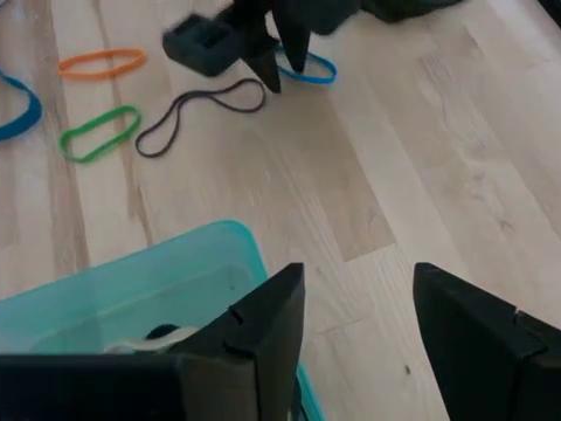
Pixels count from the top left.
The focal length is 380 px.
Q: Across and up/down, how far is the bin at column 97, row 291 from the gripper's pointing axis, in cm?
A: left 16.3, then down 8.4
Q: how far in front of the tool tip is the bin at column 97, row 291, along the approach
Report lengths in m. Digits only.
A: 0.124
